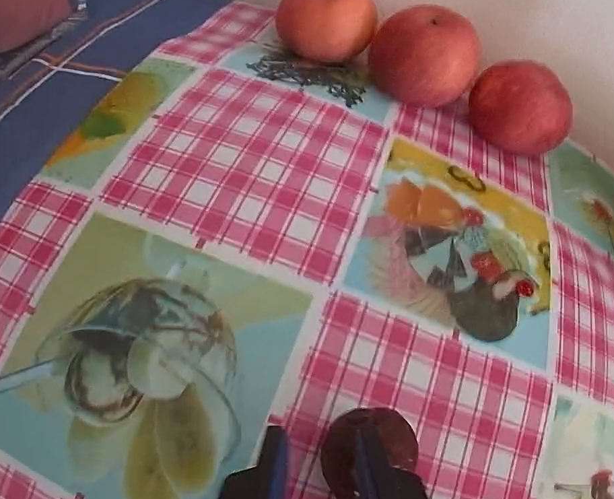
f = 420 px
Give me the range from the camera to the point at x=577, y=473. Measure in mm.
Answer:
Roughly 154 mm.
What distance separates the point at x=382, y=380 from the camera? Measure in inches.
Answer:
6.5 in, roughly.
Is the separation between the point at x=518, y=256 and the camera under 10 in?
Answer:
Yes
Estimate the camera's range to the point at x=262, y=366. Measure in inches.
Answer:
Looks like 6.3 in.
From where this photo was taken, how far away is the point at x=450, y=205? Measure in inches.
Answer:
8.8 in or so.
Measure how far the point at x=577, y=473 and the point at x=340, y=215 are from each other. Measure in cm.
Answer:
My estimate is 18.2 cm.
